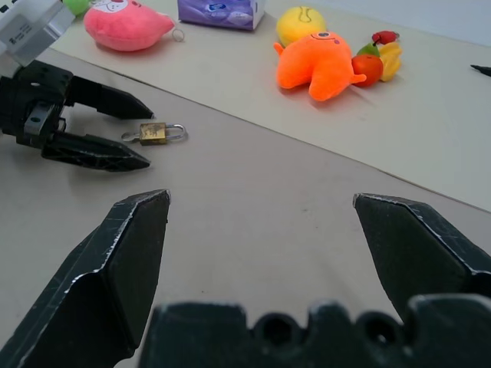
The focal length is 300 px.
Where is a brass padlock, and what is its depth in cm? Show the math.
Pixel: (154, 133)
Endpoints: (124, 134), (186, 134)
Apparent size = 186 − 124 = 62 px
True size ≈ 5.8 cm
Distance = focal length × true size / apparent size = 300 × 5.8 / 62 = 28.1 cm
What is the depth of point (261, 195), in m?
0.25
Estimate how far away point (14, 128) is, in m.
0.22
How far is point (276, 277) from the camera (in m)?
0.20
